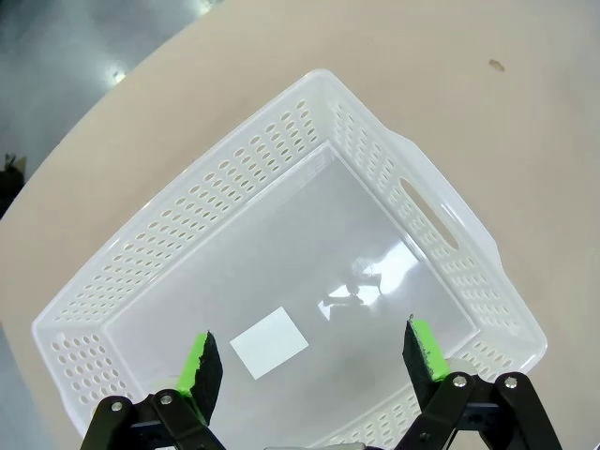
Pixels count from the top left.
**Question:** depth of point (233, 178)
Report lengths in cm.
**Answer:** 21.9 cm.

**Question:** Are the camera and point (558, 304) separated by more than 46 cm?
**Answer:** No.

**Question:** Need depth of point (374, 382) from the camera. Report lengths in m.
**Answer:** 0.227 m.

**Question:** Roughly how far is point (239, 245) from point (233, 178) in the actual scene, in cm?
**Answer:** 5.8 cm.

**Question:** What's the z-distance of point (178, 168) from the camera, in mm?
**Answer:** 272 mm.

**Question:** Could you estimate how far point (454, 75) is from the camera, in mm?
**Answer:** 245 mm.

